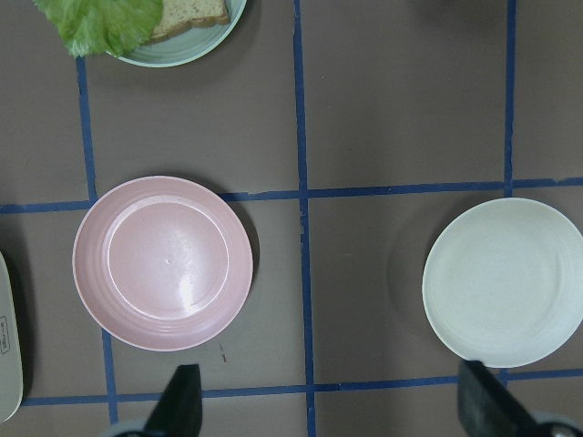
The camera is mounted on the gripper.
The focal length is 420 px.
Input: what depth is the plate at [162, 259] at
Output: Approximately 50.1 cm.
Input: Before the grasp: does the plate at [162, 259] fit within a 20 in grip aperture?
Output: Yep.
